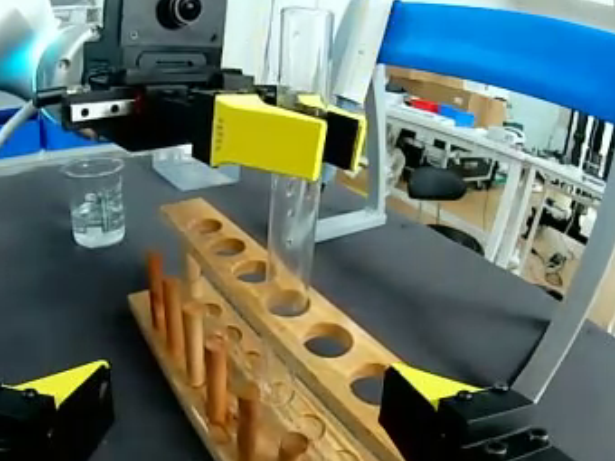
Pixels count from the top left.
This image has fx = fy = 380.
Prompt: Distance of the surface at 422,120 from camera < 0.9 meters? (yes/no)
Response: No.

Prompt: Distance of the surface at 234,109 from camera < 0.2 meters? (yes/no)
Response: Yes.

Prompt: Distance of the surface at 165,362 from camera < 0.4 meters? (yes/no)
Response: Yes.

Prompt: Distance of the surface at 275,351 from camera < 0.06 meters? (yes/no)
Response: No.

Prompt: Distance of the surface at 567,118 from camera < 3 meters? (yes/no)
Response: No.

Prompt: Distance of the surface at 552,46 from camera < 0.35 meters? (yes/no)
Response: Yes.

